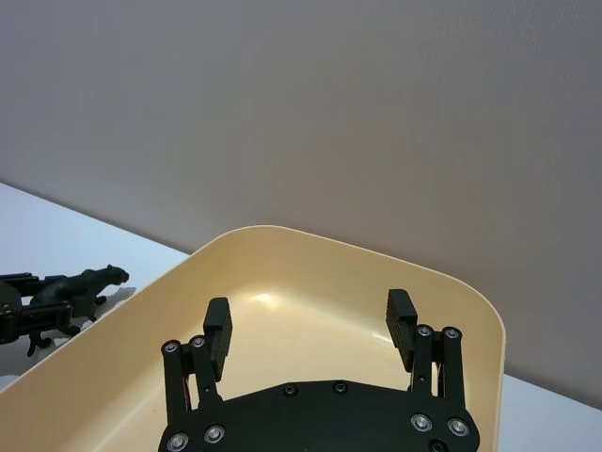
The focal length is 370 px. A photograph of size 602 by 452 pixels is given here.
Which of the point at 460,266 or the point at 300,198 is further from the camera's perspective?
the point at 300,198

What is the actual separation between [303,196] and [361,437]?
24.4 centimetres

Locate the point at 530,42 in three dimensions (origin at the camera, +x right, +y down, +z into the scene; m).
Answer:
(0.125, -0.099, 0.197)

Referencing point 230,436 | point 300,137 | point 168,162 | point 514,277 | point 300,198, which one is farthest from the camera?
point 168,162

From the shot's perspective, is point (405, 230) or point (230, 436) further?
point (405, 230)

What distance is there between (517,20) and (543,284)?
172 mm

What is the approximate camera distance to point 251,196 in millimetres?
366

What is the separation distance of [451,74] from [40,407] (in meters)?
0.32

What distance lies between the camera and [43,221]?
1.733 feet

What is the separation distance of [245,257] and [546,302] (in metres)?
0.25

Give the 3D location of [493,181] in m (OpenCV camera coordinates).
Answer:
(0.127, -0.030, 0.242)

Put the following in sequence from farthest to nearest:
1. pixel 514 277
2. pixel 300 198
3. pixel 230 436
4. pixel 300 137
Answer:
pixel 300 198
pixel 300 137
pixel 514 277
pixel 230 436

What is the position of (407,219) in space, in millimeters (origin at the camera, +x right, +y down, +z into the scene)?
(85, -5, 289)

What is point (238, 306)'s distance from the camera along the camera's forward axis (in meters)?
0.37

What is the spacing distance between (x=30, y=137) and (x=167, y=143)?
299mm

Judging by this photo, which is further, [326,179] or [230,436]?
[326,179]

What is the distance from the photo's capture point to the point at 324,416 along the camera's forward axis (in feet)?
0.36

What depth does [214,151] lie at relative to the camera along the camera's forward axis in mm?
362

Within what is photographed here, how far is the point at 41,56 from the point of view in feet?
1.40

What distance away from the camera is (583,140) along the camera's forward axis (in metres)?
0.21

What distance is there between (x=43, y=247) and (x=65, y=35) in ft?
0.86

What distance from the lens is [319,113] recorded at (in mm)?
283

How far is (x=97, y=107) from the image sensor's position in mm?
422
